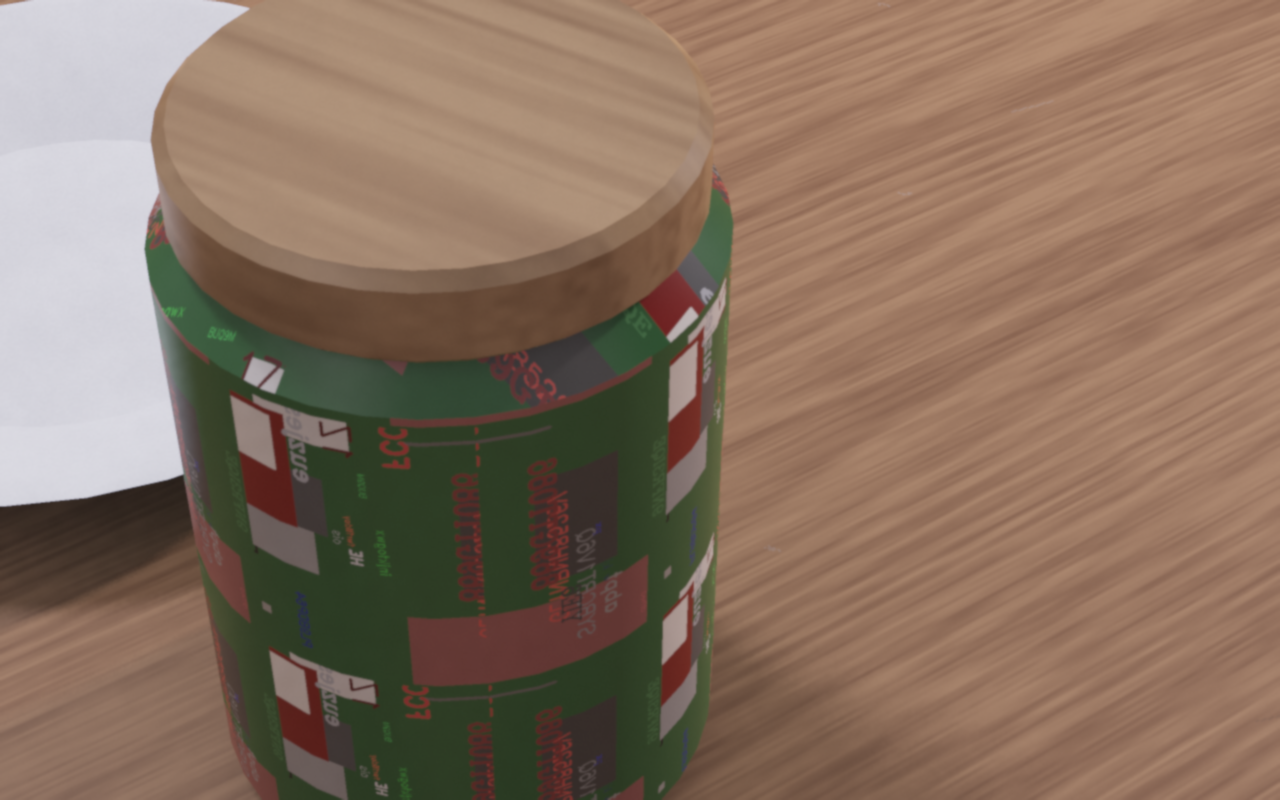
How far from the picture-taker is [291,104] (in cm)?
29.6

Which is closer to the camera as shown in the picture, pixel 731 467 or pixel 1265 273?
pixel 731 467

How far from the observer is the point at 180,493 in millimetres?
418

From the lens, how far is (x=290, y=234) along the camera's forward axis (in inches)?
10.85

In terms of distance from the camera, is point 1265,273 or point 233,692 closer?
point 233,692

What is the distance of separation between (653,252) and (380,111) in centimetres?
4.3

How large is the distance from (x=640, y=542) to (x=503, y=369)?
0.138ft

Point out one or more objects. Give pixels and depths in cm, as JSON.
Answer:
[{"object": "jar", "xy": [448, 391], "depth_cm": 28.1}]

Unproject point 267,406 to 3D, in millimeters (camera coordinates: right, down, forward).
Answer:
(-48, 1, 286)

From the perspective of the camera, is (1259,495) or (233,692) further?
(1259,495)

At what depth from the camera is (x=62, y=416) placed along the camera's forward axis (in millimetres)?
427

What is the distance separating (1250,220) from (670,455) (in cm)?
22.4

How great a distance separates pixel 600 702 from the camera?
32.8cm

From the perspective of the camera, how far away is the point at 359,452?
0.285 meters

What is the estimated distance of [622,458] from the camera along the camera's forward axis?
11.71 inches

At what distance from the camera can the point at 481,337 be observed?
0.907 feet

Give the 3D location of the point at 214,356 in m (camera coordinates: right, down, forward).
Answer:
(-0.055, -0.006, 0.288)

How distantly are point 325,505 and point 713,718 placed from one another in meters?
0.109
